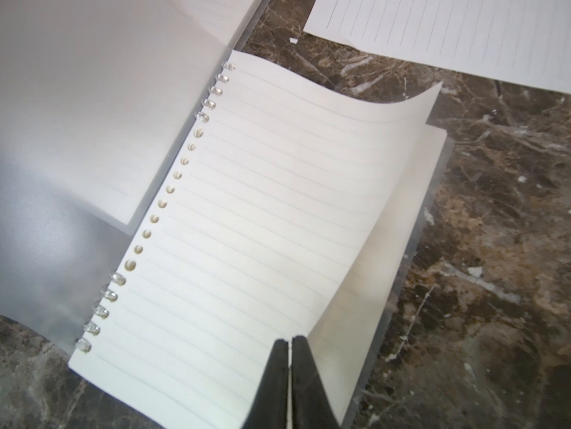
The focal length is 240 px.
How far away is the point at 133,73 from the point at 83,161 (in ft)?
0.229

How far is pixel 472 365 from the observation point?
0.121m

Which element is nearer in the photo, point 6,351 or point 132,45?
point 6,351

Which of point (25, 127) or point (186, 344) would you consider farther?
point (25, 127)

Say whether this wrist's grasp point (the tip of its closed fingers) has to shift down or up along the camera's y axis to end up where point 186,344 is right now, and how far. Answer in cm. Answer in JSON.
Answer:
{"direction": "down", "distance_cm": 1.9}

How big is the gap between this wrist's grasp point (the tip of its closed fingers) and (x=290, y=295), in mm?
42

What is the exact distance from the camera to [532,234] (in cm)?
12.9

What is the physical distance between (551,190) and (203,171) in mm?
205

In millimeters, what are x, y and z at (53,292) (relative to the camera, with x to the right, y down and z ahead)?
(-147, 46, 154)

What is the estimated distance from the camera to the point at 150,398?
13.5 cm

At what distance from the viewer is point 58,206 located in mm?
165

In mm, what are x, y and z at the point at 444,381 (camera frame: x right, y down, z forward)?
(81, 79, 121)

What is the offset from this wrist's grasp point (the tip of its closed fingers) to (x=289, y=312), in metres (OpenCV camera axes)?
(0.000, 0.001, 0.039)

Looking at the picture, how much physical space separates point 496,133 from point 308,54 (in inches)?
5.12

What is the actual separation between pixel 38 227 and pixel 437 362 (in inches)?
10.11

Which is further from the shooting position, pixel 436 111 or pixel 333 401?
pixel 436 111

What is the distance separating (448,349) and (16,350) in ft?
0.842

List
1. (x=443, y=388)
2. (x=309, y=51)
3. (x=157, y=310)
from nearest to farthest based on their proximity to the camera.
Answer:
(x=443, y=388)
(x=157, y=310)
(x=309, y=51)

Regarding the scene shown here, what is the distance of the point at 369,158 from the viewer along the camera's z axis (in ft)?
0.485

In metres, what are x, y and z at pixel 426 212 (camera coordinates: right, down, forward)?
(0.082, -0.001, 0.138)

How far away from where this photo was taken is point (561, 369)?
0.115 metres

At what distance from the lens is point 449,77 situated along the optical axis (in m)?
0.153

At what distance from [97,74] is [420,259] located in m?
0.257

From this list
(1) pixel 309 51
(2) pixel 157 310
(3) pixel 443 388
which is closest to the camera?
(3) pixel 443 388

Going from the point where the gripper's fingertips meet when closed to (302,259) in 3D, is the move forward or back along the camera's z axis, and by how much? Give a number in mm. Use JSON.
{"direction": "forward", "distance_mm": 44}

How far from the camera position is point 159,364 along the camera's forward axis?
0.138m

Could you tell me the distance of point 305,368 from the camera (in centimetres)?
7.5
